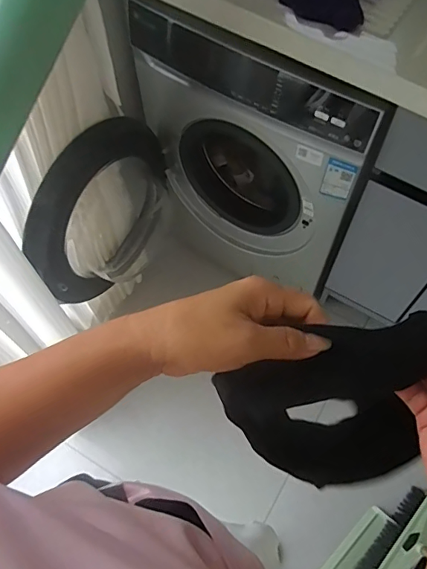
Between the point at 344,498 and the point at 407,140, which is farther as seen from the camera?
the point at 344,498

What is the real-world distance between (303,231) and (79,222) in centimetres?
55.9

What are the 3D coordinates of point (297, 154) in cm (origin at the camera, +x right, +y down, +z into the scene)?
(18.5, -28.4, 101.0)

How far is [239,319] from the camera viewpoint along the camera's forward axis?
0.958 ft

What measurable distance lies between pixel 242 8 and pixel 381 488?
1.215 m

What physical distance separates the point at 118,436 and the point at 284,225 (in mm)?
800

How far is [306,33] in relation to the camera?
858 millimetres

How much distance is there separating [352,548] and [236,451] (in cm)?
41.1

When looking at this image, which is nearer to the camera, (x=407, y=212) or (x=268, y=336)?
(x=268, y=336)

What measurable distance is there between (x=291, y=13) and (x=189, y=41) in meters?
0.260

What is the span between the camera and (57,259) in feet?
3.530

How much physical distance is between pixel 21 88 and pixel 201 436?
1375 millimetres

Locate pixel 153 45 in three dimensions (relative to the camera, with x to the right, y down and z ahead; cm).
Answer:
(-13.1, -53.4, 107.3)

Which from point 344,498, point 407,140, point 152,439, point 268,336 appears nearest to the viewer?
point 268,336

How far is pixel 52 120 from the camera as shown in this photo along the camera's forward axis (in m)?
0.914

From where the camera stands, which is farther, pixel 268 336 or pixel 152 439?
pixel 152 439

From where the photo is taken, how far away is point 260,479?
1.334m

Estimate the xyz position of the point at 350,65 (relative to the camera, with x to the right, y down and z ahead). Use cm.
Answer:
(25.2, -40.3, 84.4)

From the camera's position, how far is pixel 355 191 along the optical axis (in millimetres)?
1035

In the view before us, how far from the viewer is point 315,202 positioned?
43.95 inches

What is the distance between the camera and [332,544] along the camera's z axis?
1202 millimetres

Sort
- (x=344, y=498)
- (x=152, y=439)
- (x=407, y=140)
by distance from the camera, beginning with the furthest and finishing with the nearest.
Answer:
1. (x=152, y=439)
2. (x=344, y=498)
3. (x=407, y=140)

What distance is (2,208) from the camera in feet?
3.137
